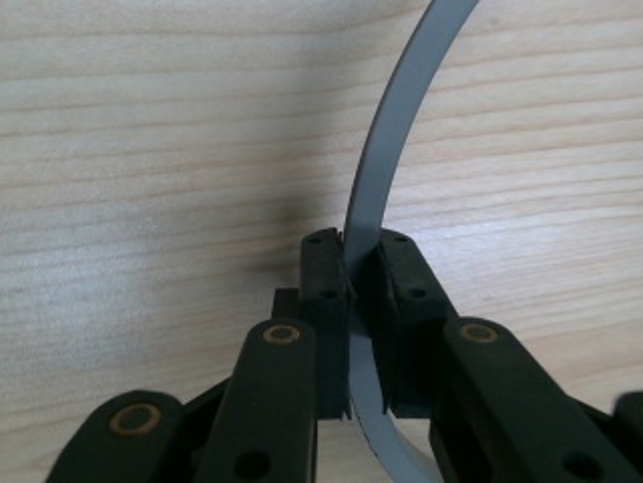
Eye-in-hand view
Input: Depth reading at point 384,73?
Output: 0.113 metres.
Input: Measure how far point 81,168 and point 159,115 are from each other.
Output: 0.022 metres.
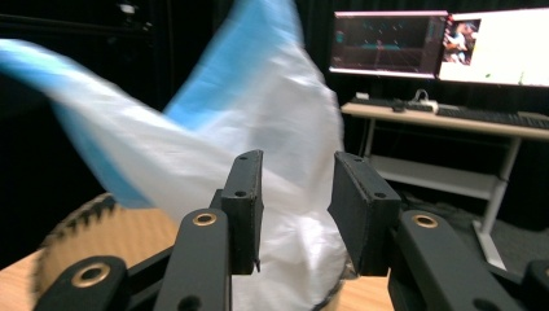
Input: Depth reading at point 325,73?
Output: 2.020 metres.
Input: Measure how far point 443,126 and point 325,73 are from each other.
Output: 0.959 metres.
